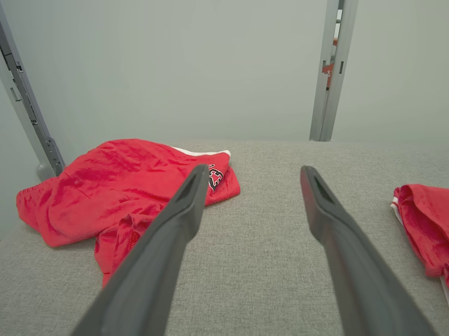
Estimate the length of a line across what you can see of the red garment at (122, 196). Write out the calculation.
True span ~ 23.6 cm
Edge pixels: (51, 246), (189, 151)
Apparent span = sqrt((189 - 51)**2 + (246 - 151)**2) = 168 px
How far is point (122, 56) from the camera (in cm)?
70.3
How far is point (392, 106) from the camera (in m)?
0.73
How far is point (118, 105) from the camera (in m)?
0.78
